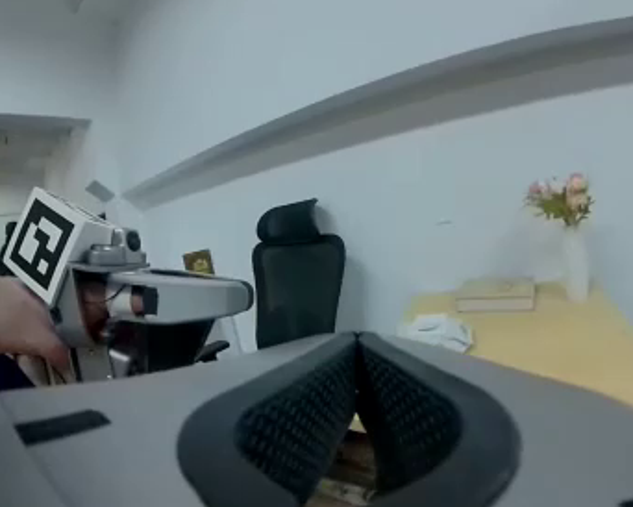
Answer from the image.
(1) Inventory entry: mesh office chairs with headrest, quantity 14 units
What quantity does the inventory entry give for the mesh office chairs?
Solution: The inventory entry lists 14 units.
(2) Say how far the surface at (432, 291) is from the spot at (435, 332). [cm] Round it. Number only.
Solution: 38
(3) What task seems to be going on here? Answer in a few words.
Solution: Operating hand-held grippers near a table
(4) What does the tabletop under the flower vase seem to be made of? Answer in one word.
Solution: Wood
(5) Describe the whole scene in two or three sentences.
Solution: A gripper's dark textured fingers fill the bottom of the view in a room with pale walls. A black office chair with a headrest stands near the wall, and to the right a light yellow table holds a vase of pink flowers, a flat box-like or book-like object and a crumpled pale cloth. On the left, a hand holds another grey gripper device with a black and white square marker on it.
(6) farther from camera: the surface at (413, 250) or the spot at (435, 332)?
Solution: surface at (413, 250)
